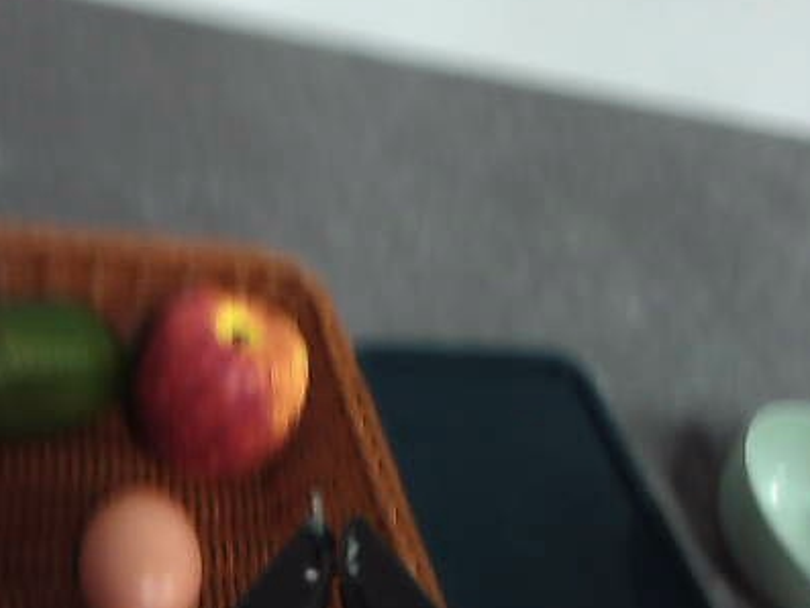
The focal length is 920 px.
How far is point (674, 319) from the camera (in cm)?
65.9
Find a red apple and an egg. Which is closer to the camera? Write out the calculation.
Red apple: at (221, 378), depth ≈ 35.7 cm
Egg: at (141, 564), depth ≈ 32.0 cm
Comparison: 32.0 < 35.7
Closer to the camera: egg
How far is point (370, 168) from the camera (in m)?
0.644
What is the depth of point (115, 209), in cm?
51.5
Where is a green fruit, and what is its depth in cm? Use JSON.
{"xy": [17, 368], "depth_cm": 34.4}
